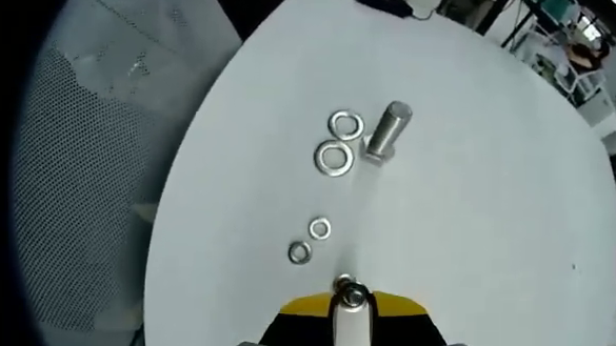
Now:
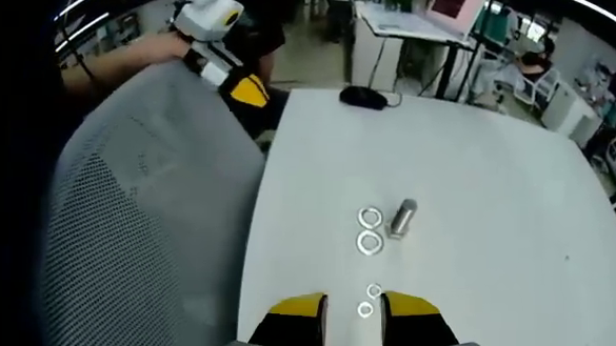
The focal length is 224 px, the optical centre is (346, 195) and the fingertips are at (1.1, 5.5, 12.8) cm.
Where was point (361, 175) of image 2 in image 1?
[352, 73]
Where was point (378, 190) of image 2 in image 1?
[367, 98]
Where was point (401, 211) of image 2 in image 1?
[386, 119]
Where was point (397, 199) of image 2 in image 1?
[385, 105]
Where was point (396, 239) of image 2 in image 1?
[372, 161]
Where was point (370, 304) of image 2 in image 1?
[309, 247]
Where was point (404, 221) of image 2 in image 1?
[389, 136]
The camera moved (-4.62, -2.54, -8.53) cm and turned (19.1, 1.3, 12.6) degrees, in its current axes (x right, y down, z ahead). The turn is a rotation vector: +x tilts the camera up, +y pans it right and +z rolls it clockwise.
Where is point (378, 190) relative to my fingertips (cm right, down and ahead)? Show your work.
Same point in image 1: (367, 98)
Lens distortion: small
Without the rotation = (367, 98) rotated by (-19.1, -1.3, -12.6) degrees = (348, 176)
Disparity in x = 348 - 378 = -30 px
Pixels from centre = 348 - 346 = 2 px
Depth = (focal length × move right - pixels from centre × move ahead) / disparity = (224 × (-4.62) - 2 × (-8.53)) / (-30) = (-1034.88 - (-17.06)) / (-30) = -1017.82 / (-30) = 33.9 cm
Right of the camera = (x - centre x) × depth / focal length = (378 - 346) × 33.9 / 224 = 4.8 cm
Down from the camera = (y - centre y) × depth / focal length = (190 - 195) × 33.9 / 224 = -0.8 cm
From the fingertips = (right, down, depth) - fingertips = (4.8, -0.8, 33.9) - (1.1, 5.5, 12.8) = (3.7, -6.3, 21.1) cm
Would closing now pinch that exact spot? no
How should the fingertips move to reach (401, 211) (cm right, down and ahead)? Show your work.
Same point in image 1: (386, 119)
Lens distortion: small
Without the rotation = (386, 119) rotated by (-19.1, -1.3, -12.6) degrees = (370, 190)
Disparity in x = 370 - 401 = -31 px
Pixels from centre = 370 - 346 = 24 px
Depth = (focal length × move right - pixels from centre × move ahead) / disparity = (224 × (-4.62) - 24 × (-8.53)) / (-31) = (-1034.88 - (-204.72)) / (-31) = -830.16 / (-31) = 26.8 cm
Right of the camera ≈ 6.9 cm
Down from the camera ≈ 2.0 cm
From the fingertips = (right, down, depth) - fingertips = (6.9, 2.0, 26.8) - (1.1, 5.5, 12.8) = (5.8, -3.5, 14.0) cm
Would closing now pinch that exact spot? no
